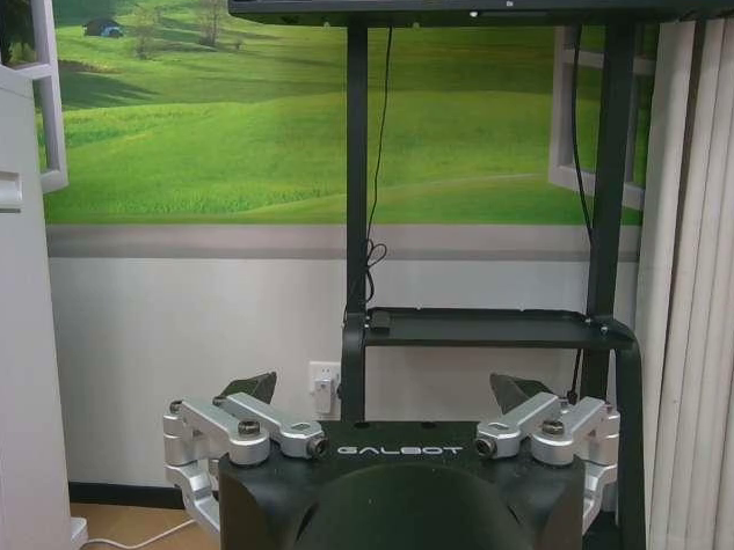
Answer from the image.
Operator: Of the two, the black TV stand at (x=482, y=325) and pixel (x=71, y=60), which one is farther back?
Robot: pixel (x=71, y=60)
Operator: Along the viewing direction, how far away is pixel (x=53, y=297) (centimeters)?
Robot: 116.8 centimeters
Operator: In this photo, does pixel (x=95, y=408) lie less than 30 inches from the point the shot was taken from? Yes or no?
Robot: no
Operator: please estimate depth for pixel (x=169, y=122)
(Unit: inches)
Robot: 42.7 inches
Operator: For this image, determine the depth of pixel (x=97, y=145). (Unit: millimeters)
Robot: 1106 millimeters
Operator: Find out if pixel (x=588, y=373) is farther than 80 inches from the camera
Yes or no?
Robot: no
